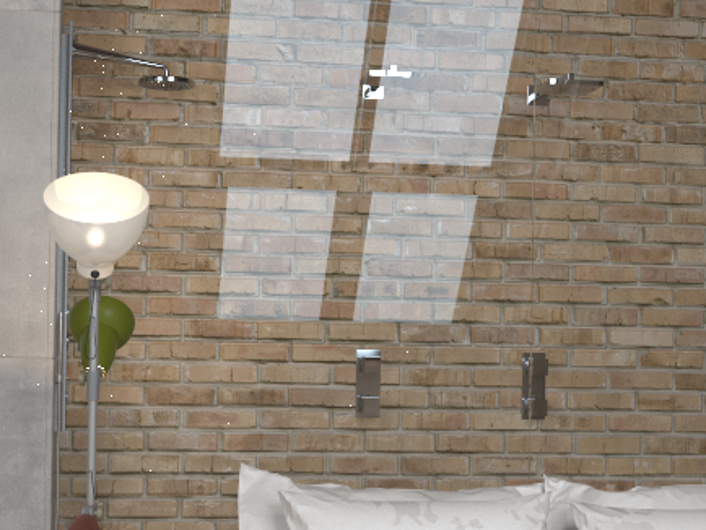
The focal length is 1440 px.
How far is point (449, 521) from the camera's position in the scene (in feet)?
12.0

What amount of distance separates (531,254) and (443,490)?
744 mm

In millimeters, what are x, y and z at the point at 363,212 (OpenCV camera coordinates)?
(30, -153, 4216)

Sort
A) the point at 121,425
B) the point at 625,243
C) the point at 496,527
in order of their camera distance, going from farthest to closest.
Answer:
the point at 625,243, the point at 121,425, the point at 496,527

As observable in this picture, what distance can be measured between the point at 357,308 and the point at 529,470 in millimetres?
705

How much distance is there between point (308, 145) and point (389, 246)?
376 mm

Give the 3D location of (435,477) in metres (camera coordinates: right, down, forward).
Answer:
(0.24, 0.62, 4.21)

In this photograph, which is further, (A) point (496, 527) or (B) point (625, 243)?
(B) point (625, 243)

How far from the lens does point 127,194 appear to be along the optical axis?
3.68 meters

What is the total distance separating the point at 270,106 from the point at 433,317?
78 cm

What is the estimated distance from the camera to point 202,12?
4170mm

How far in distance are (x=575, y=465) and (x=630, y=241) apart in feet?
2.27

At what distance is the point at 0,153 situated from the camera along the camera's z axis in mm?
4665

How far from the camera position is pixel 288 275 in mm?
4168

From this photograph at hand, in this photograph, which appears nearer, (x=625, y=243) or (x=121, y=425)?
(x=121, y=425)

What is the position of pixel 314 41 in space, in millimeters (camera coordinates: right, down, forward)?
(-112, -647, 4222)

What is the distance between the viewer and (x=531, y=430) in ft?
14.0

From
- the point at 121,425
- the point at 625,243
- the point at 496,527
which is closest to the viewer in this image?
the point at 496,527

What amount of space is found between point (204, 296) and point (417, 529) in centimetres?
96

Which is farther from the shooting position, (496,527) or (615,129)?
(615,129)

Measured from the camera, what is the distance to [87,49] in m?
4.11

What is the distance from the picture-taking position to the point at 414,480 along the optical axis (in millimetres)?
4195

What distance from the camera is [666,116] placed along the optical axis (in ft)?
14.4
